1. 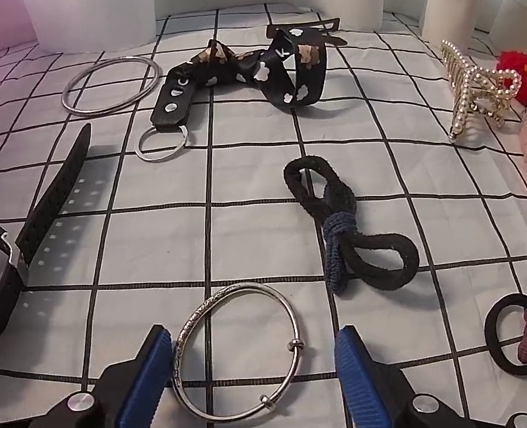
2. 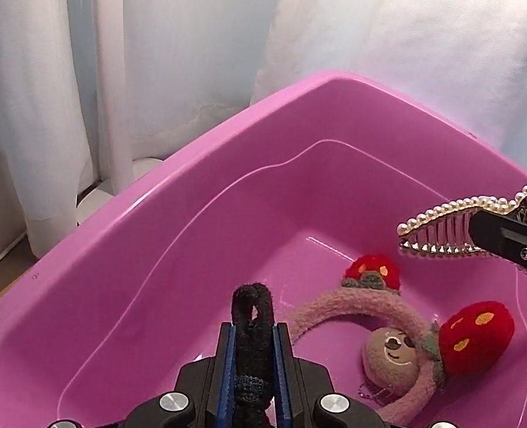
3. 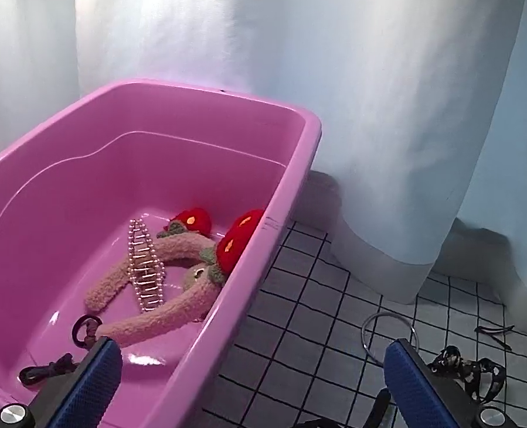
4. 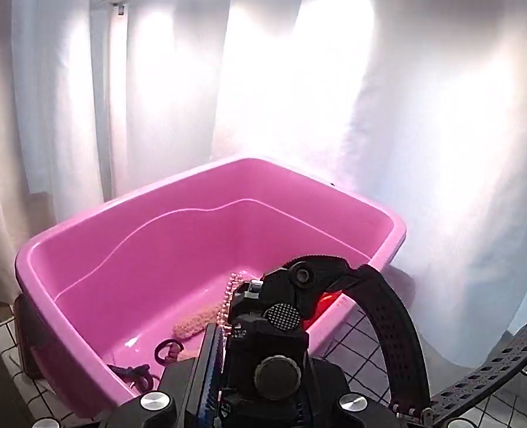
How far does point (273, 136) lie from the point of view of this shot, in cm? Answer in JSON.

{"answer_cm": 49.7}

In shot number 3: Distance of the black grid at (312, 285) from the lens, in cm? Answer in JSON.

{"answer_cm": 42.7}

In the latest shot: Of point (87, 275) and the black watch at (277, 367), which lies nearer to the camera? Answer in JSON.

{"answer": "black watch at (277, 367)"}

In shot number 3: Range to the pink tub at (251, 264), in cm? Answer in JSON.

{"answer_cm": 19.6}

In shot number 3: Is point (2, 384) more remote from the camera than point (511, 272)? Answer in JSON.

{"answer": false}

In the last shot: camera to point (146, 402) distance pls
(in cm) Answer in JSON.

{"answer_cm": 7.3}

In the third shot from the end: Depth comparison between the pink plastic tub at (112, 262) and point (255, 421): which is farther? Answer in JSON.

{"answer": "pink plastic tub at (112, 262)"}

